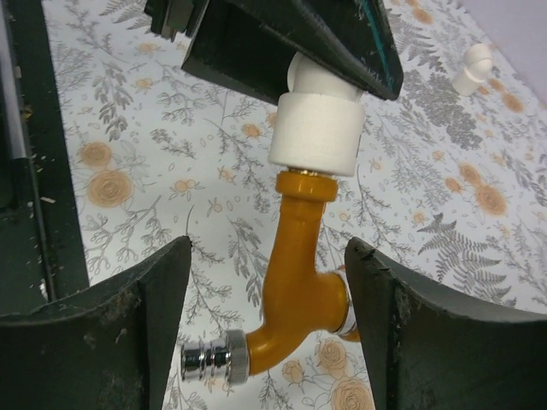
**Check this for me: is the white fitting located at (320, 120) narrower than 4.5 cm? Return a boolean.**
True

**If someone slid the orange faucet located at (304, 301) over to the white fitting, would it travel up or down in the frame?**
up

